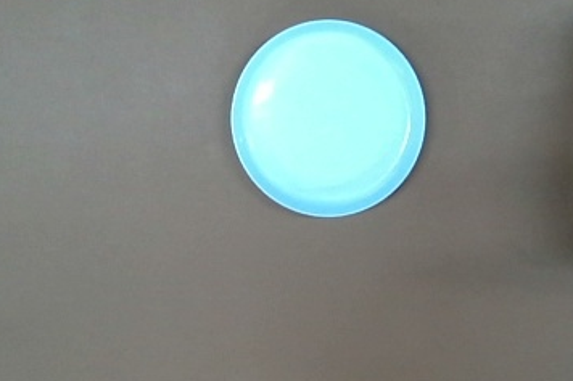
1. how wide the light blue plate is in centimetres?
18.5
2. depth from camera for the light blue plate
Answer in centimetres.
61.0
